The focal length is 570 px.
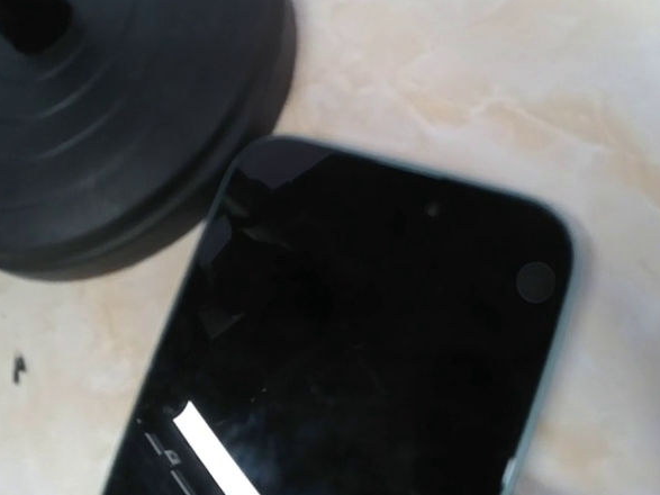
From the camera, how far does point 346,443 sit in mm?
97

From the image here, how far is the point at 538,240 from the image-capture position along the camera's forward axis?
0.337 ft

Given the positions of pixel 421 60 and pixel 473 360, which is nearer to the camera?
pixel 473 360

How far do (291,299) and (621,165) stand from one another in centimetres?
7.1

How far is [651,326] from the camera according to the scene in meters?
0.100

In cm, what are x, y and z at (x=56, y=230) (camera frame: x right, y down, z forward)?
(-5.5, -0.3, 10.8)

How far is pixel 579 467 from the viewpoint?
96 millimetres

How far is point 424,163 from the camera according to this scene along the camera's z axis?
0.384 feet

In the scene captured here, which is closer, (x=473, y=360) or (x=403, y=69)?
(x=473, y=360)

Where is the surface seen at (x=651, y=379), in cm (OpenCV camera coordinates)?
(6.0, 2.5, 9.7)

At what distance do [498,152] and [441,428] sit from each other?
0.184ft

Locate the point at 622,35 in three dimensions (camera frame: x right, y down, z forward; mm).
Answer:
(66, -47, 116)

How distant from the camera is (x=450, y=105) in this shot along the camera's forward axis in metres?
0.119

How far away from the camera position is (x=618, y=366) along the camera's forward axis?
99 mm

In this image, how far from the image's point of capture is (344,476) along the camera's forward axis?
0.096 meters

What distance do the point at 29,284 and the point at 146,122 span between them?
2.03 inches

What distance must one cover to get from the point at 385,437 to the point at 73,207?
7.4cm

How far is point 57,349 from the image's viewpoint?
0.399 ft

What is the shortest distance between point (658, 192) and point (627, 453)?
5.1 centimetres

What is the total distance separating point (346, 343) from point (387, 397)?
1.2 cm
